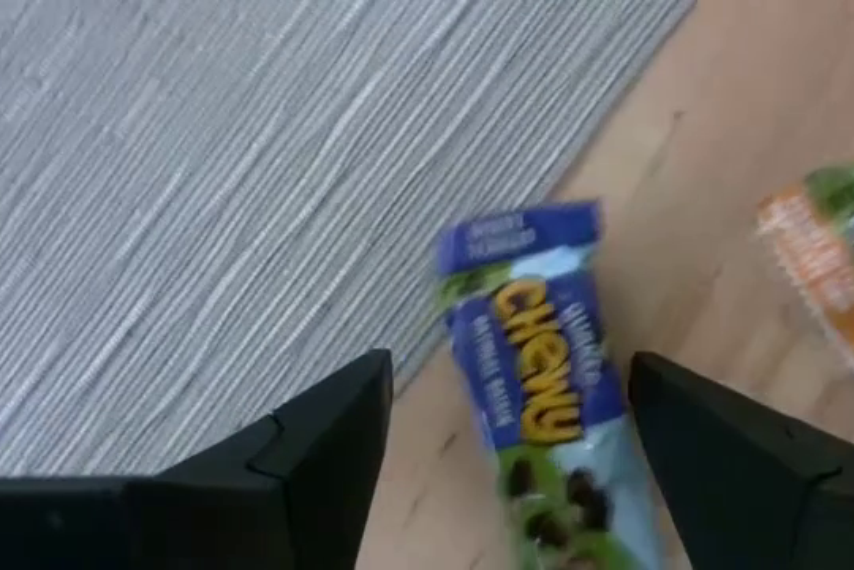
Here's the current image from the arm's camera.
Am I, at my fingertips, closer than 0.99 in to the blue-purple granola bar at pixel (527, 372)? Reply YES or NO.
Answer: YES.
